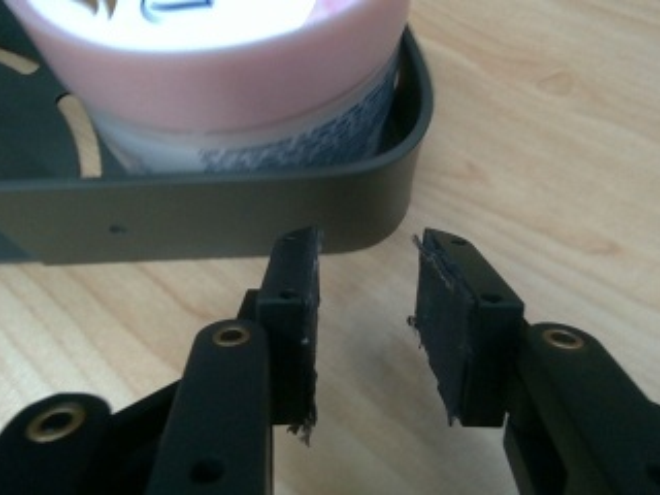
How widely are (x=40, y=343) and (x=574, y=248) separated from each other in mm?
165

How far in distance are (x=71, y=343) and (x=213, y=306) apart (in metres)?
0.04

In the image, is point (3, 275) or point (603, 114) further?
point (603, 114)

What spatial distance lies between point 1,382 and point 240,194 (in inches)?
3.45

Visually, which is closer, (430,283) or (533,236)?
(430,283)

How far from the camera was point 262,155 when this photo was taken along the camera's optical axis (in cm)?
10.6

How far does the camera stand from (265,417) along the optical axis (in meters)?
0.05

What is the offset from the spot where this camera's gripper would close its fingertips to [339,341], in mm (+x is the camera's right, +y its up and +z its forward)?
(-5, -21, 16)

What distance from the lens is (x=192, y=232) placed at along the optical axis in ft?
0.42

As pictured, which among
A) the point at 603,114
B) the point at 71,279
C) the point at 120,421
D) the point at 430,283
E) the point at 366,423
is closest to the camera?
the point at 120,421

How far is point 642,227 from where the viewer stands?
0.478 ft

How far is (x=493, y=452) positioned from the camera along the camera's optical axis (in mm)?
115

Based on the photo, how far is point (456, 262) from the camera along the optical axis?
85 millimetres

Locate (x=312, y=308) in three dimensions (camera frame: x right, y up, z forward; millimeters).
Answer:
(-3, -11, 78)

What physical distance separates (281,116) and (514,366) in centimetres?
6.8

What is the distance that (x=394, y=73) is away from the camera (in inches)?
5.00

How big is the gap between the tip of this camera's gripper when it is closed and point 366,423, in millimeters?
41

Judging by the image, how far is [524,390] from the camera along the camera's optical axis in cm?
7.1

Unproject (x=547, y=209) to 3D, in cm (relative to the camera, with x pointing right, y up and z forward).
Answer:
(7.2, 1.3, 15.0)

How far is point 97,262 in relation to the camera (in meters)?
0.14

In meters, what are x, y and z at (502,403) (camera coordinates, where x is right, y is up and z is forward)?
(0.030, -0.027, 0.078)

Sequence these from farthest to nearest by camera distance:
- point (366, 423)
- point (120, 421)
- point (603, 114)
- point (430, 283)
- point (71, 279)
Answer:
point (603, 114) → point (71, 279) → point (366, 423) → point (430, 283) → point (120, 421)

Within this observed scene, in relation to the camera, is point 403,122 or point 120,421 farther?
point 403,122

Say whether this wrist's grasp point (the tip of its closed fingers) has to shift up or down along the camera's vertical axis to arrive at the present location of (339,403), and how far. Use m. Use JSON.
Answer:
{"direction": "down", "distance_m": 0.036}

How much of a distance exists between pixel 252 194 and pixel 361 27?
0.150ft

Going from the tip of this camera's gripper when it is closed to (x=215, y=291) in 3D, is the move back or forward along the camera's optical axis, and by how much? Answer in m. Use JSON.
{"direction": "forward", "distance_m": 0.024}
